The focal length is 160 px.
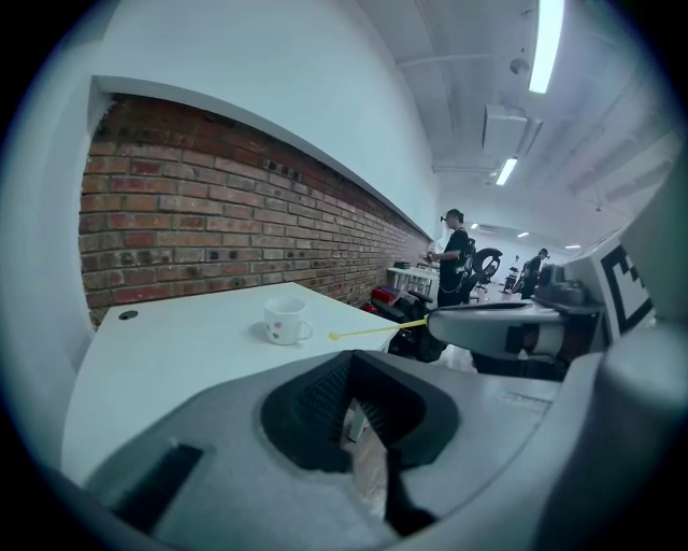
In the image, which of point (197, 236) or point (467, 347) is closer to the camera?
point (467, 347)

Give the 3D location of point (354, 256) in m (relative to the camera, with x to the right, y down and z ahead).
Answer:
(0.058, -0.150, 1.321)

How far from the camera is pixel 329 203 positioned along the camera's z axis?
3.204 feet

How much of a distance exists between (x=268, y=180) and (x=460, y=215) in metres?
1.614

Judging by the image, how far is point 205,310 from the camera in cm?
41.3

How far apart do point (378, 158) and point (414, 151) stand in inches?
44.89

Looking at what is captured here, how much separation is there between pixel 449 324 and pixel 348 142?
102.8cm

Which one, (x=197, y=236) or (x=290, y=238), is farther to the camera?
(x=290, y=238)

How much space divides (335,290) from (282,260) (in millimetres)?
517

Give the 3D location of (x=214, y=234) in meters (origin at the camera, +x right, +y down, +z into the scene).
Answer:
(-0.506, -0.156, 0.510)

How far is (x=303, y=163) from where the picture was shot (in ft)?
2.457

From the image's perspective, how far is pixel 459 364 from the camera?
1484mm

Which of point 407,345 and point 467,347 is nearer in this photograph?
point 467,347

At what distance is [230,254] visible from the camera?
1.899ft

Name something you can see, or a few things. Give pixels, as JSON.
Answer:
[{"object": "spoon", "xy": [371, 330]}]

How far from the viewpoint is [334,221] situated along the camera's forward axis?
1048 mm

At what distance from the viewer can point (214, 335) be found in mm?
324

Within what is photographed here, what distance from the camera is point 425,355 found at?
90.4 cm
